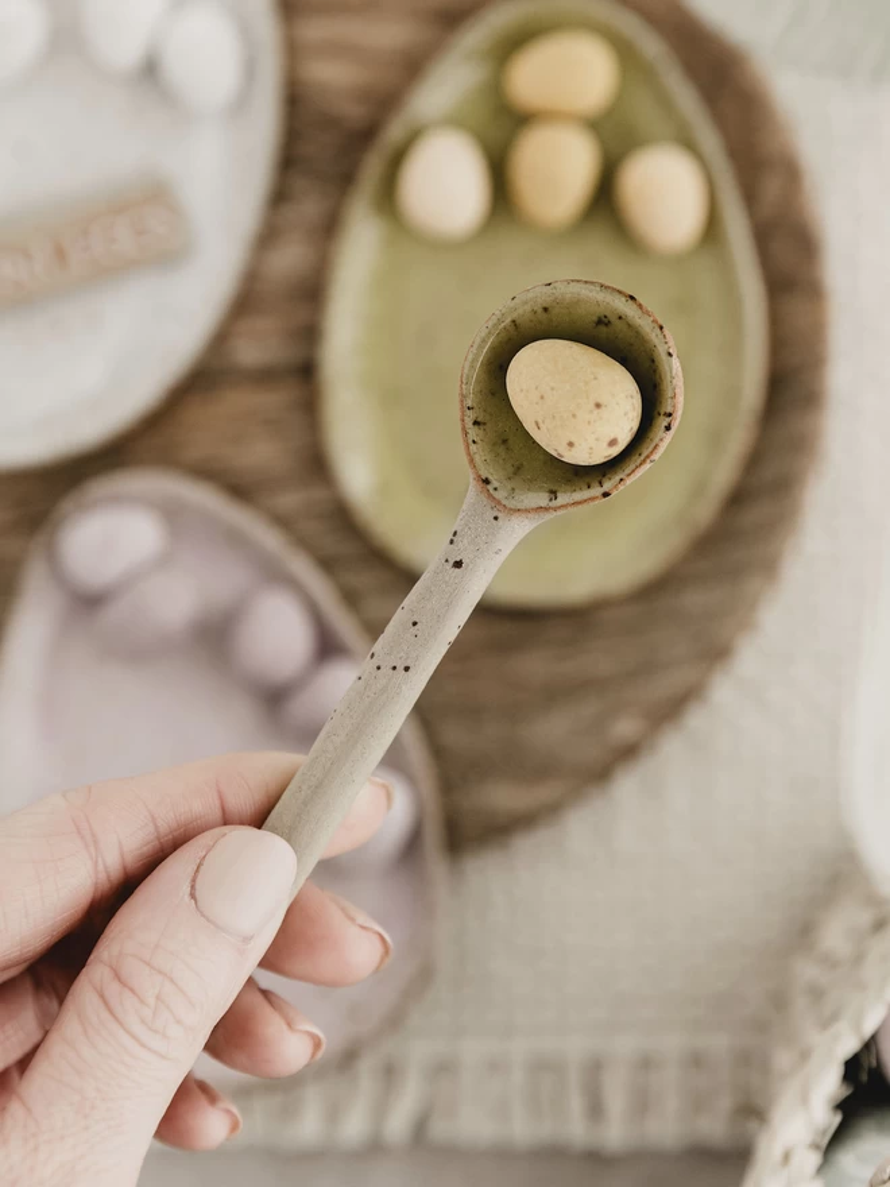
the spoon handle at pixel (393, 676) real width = 0.9 cm
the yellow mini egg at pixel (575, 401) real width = 1.6 cm
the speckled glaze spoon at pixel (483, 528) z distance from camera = 22.8 cm
